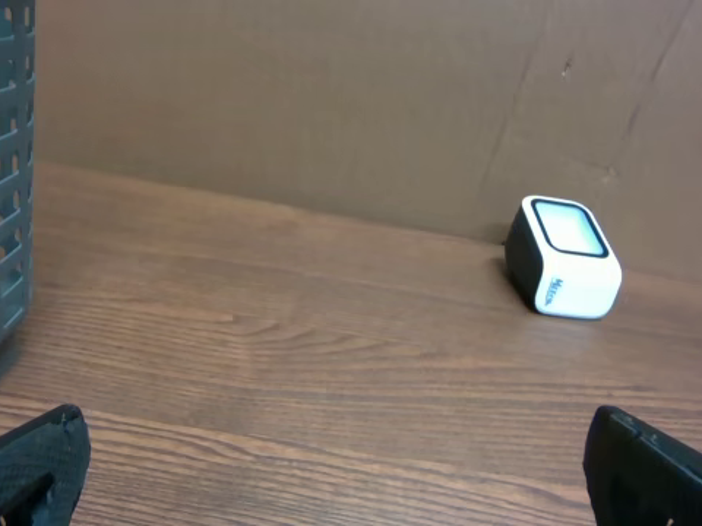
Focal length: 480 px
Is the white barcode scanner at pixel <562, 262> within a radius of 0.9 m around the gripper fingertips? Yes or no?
Yes

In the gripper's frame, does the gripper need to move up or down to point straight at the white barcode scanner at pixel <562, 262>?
Down

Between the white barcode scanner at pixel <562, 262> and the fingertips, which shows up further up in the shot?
The white barcode scanner at pixel <562, 262>

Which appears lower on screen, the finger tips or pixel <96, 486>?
Pixel <96, 486>

